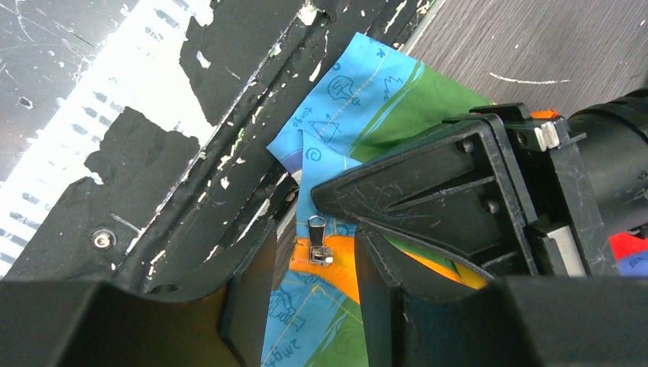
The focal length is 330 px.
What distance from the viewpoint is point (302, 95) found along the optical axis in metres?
0.21

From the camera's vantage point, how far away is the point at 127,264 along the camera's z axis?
189 millimetres

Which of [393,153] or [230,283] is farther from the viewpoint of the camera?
[393,153]

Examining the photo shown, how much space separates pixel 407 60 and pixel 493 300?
0.579 feet

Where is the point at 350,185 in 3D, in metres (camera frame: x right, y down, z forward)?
(0.014, -0.001, 0.156)

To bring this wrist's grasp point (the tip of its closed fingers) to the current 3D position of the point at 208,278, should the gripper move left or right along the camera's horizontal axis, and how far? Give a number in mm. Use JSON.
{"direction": "left", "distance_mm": 24}

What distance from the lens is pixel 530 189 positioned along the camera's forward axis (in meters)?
0.14

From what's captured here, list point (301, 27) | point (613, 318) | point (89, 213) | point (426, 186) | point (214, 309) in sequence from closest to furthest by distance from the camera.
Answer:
point (613, 318), point (214, 309), point (426, 186), point (89, 213), point (301, 27)

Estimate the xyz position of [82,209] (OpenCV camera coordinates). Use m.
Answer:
(-0.129, 0.012, 0.177)

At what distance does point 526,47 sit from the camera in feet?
0.82

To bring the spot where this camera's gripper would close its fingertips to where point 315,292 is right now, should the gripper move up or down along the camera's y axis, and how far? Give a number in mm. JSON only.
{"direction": "down", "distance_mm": 39}

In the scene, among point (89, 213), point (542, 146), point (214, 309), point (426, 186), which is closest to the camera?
point (214, 309)

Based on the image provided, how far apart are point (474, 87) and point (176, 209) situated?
0.729 ft

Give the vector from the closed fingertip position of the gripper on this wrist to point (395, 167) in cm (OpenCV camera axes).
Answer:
(3.7, -2.7, 0.2)

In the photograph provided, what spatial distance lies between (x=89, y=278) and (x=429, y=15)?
0.27m

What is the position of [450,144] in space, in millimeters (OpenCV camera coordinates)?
(57, -19, 144)

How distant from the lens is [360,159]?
20.6cm

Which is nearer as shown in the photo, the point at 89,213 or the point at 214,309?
the point at 214,309

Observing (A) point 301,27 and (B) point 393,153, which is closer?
(B) point 393,153

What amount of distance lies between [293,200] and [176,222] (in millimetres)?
72

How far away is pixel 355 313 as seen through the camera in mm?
181

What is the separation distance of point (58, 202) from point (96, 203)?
0.059ft

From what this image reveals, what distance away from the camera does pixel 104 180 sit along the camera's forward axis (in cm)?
17.9

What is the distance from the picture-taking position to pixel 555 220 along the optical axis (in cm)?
13.4

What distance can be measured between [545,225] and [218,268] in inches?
5.01

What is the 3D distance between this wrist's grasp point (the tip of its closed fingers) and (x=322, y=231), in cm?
1.3

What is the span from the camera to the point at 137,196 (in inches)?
7.28
